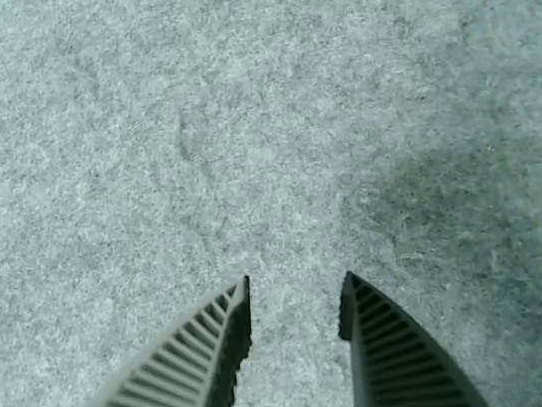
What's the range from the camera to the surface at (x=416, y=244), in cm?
20.8 cm
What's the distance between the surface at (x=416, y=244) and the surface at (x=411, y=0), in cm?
12.5 cm
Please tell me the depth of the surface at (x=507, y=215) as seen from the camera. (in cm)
20.0 cm
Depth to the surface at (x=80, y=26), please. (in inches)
11.5 in
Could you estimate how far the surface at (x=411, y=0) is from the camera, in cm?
23.4 cm
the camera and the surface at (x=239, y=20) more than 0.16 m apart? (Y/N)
Y
